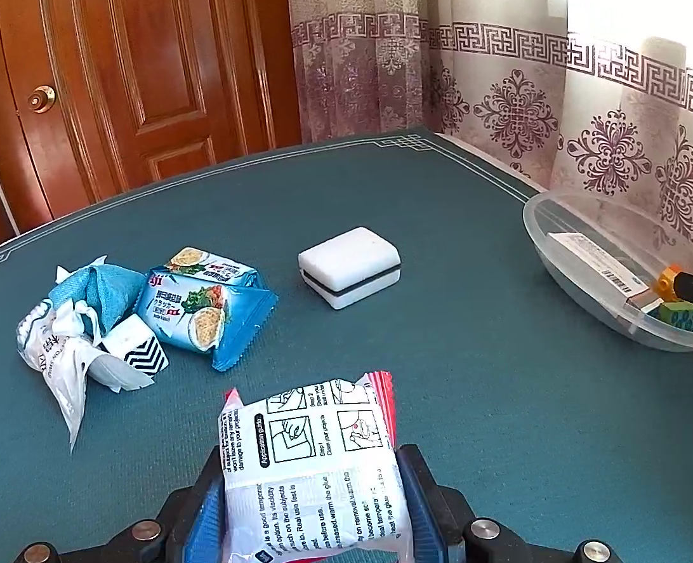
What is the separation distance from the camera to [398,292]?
0.285 m

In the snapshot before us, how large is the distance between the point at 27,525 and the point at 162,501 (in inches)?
3.78

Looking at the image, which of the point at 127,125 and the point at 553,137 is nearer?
the point at 553,137

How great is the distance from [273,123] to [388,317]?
0.898m

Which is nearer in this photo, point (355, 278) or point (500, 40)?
point (355, 278)

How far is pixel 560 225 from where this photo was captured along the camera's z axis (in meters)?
0.356

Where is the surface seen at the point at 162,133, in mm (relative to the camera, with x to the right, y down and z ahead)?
(-460, -403, 883)

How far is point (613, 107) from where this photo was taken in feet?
1.119

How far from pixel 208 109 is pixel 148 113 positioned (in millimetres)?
157

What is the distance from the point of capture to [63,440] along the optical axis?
182 mm

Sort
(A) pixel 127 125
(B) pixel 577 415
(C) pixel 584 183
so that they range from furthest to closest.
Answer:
(A) pixel 127 125
(C) pixel 584 183
(B) pixel 577 415

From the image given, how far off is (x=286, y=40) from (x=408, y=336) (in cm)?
95.2

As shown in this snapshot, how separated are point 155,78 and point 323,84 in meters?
0.472

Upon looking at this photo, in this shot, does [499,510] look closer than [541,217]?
Yes

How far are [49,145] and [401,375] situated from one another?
103.2cm

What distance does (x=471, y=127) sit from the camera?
569mm

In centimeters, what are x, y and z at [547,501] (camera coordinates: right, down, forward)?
(10.4, 10.4, 15.4)

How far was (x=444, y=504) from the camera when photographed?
3.02 inches

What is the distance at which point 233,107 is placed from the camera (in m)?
0.933

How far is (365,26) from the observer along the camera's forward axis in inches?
21.80

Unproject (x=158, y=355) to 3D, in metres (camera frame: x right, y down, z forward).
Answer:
(-0.118, 0.043, 0.222)

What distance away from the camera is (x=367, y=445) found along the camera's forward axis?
9.4cm

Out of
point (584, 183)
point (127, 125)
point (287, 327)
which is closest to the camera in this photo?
point (287, 327)
